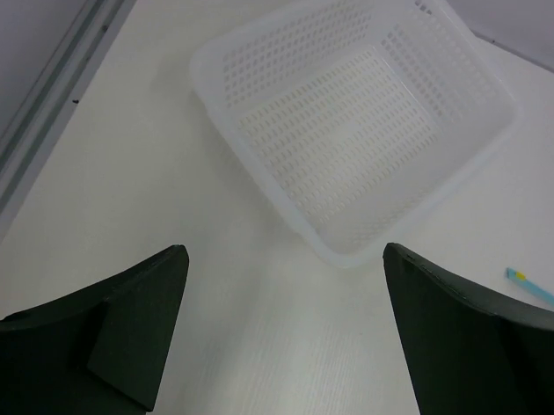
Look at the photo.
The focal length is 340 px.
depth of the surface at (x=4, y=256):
345 mm
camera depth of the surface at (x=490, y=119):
439 mm
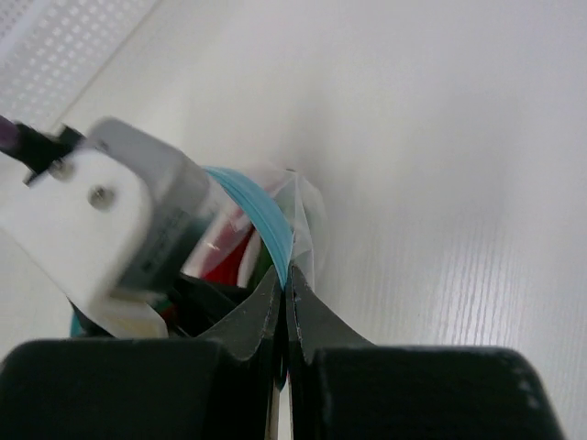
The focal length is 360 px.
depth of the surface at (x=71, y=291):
85 mm
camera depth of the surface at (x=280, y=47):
313 mm
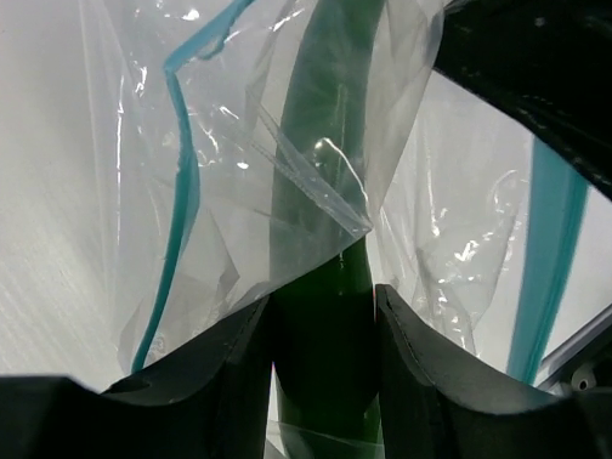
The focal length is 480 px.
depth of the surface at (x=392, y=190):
264 mm
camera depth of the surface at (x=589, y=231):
323 mm
